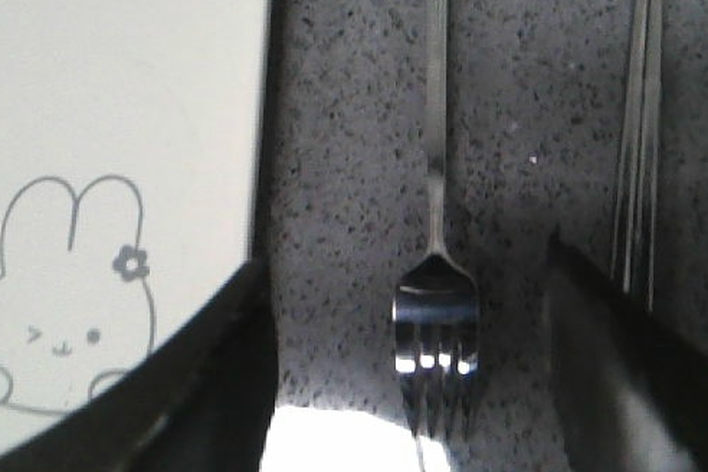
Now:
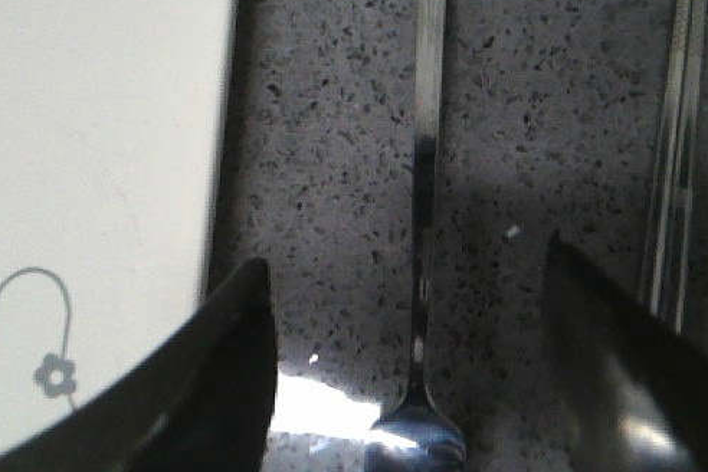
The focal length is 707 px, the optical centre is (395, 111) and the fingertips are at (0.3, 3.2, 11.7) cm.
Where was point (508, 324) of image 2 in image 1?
[511, 203]
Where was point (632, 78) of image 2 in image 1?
out of view
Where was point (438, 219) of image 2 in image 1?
[449, 121]
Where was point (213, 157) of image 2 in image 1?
[259, 79]
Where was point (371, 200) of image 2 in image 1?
[392, 107]
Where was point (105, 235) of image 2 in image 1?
[170, 144]
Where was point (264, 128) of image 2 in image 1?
[300, 53]
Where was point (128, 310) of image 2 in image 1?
[191, 206]
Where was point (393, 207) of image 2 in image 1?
[411, 113]
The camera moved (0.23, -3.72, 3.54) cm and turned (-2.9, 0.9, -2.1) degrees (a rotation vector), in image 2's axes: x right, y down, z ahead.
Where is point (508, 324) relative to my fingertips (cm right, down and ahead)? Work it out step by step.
Match in image 1: (511, 203)
Lens distortion: small
Without the rotation = (511, 203) rotated by (2.9, -0.9, 2.1) degrees = (496, 171)
Disparity in y = 171 - 324 = -153 px
Pixels from centre = 171 - 111 = 60 px
Depth = (focal length * move down - pixels from centre * move ahead) / disparity = (707 * (-3.72) - 60 * 3.54) / (-153) = (-2630.04 - 212.4) / (-153) = -2842.44 / (-153) = 18.6 cm
Right of the camera = (x - centre x) * depth / focal length = (508 - 395) * 18.6 / 707 = 3.0 cm
Down from the camera = (y - centre y) * depth / focal length = (324 - 111) * 18.6 / 707 = 5.6 cm
From the fingertips = (right, down, depth) - fingertips = (3.0, 5.6, 18.6) - (0.3, 3.2, 11.7) = (2.7, 2.4, 6.9) cm
Would the fingertips close on that exact spot? no
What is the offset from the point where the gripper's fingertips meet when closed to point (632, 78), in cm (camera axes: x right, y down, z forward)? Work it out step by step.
Match in image 1: out of view, so can't triangulate
Depth ~ 19.3 cm
Right of the camera = (x - centre x) * depth / focal length = (632 - 395) * 19.3 / 707 = 6.5 cm
Down from the camera = (y - centre y) * depth / focal length = (78 - 111) * 19.3 / 707 = -0.9 cm
From the fingertips = (right, down, depth) - fingertips = (6.5, -0.9, 19.3) - (0.3, 3.2, 11.7) = (6.2, -4.1, 7.6) cm
Would the fingertips close on that exact spot? no
